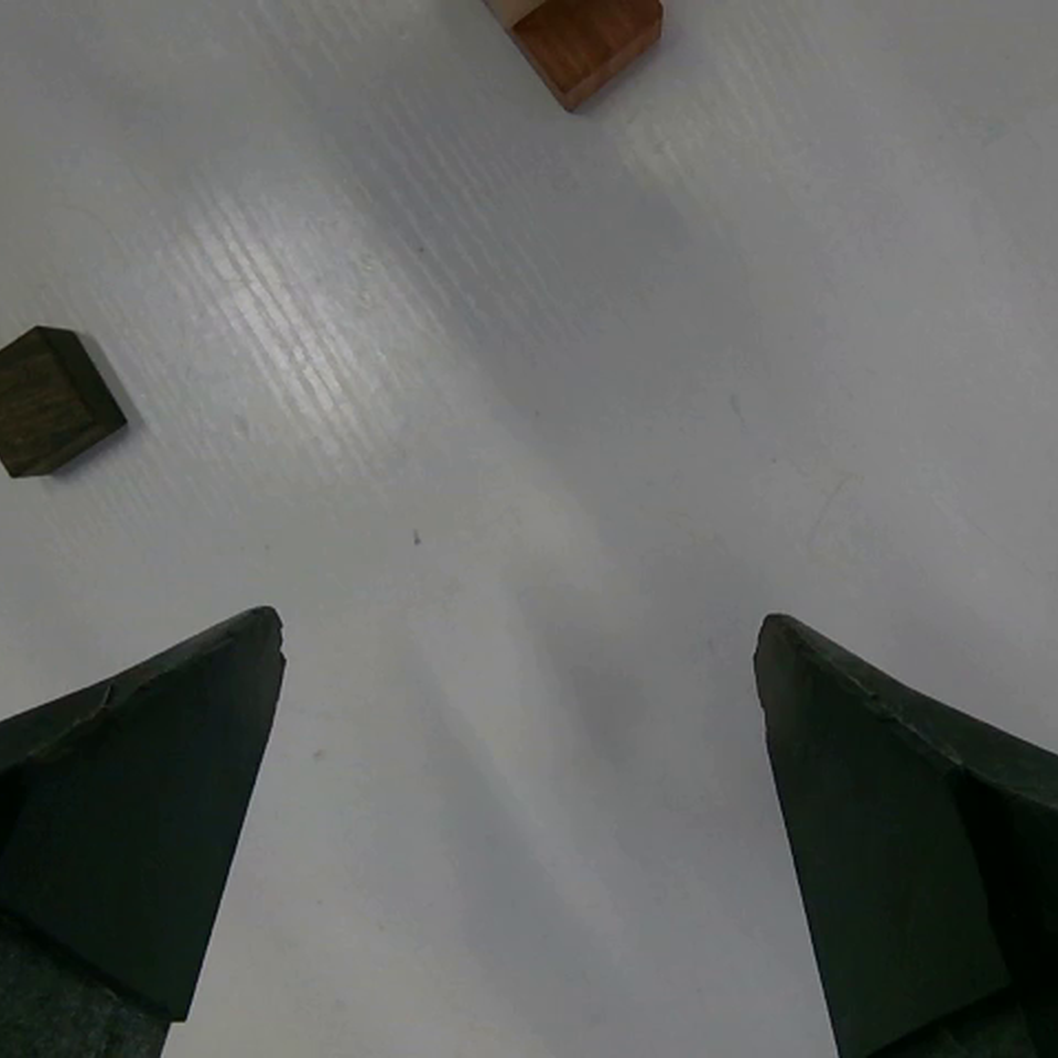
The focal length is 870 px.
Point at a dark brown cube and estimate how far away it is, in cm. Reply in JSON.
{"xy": [40, 402], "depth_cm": 22.3}
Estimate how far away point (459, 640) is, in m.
0.235
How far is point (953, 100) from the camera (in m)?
0.206
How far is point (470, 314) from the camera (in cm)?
22.3
